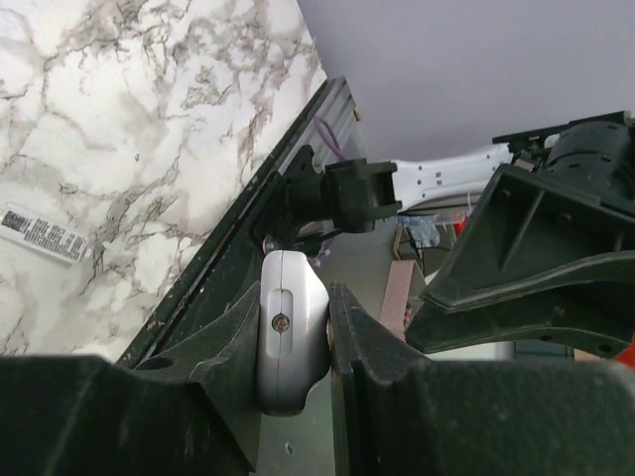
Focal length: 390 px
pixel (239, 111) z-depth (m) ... 0.467
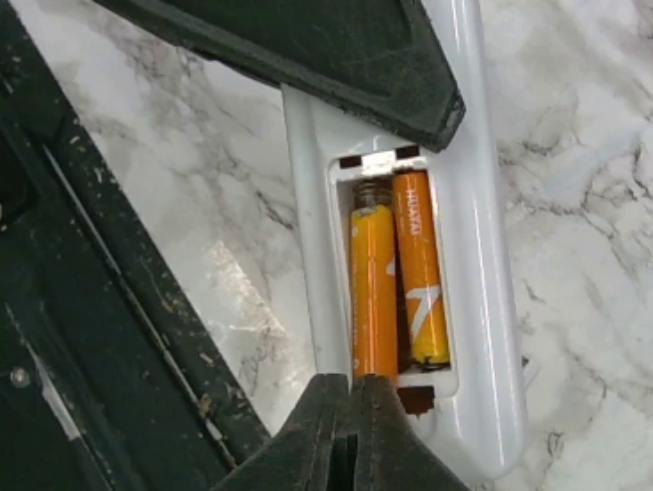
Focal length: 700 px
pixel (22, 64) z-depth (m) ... 0.458
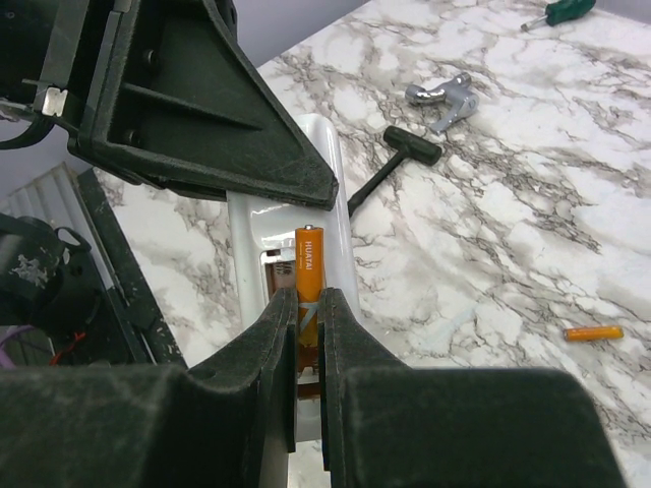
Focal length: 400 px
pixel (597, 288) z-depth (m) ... 0.354
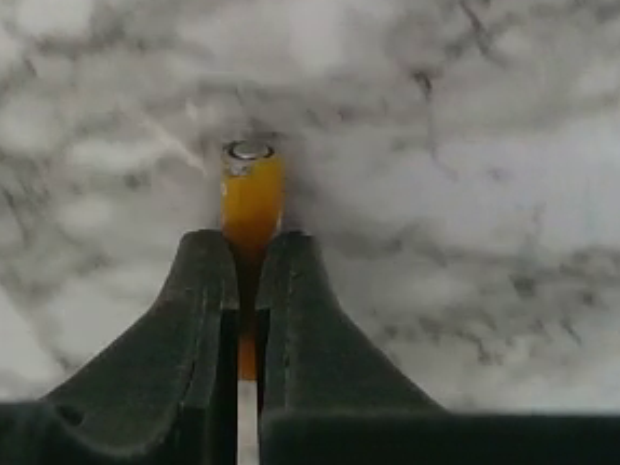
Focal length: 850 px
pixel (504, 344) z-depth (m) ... 0.162
